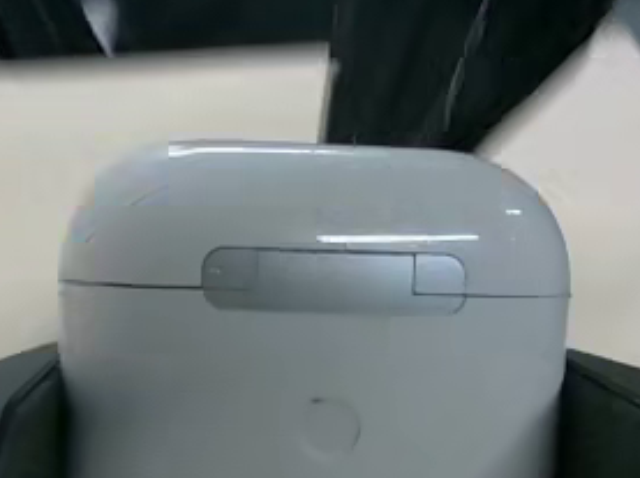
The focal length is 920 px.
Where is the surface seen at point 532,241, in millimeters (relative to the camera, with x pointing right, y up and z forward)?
(21, 0, 92)

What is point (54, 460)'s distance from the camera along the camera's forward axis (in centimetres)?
8.8

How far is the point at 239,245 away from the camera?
8.9 centimetres

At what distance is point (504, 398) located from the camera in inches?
3.60

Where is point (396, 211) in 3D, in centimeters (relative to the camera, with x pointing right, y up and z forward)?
(0.7, 0.3, 9.1)

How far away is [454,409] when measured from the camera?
3.58 inches

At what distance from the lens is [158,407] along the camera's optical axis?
88 millimetres

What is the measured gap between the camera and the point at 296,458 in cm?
8.9

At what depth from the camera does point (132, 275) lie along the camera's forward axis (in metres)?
0.09

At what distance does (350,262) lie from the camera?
9.0 cm

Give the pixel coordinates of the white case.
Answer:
(313,359)

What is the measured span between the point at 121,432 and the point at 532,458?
0.136 feet
